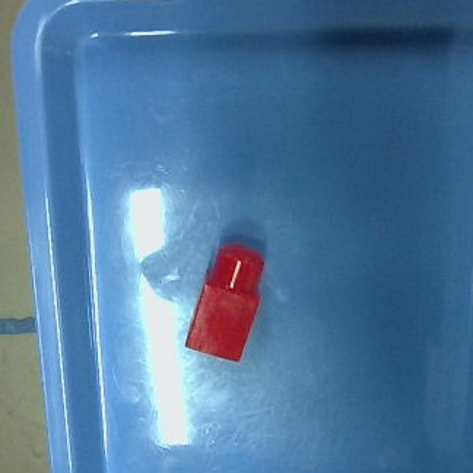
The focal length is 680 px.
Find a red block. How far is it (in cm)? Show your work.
Pixel: (224, 316)
Opposite edges: (211, 353), (247, 247)
Apparent span = √((247 - 211)² + (353 - 247)²) = 112 px
Real span ≈ 5.9 cm
Distance from the camera = focal length × real span / apparent span = 680 × 5.9 / 112 = 35.8 cm
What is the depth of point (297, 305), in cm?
38.1
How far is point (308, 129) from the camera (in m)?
0.357
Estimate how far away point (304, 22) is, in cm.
33.6
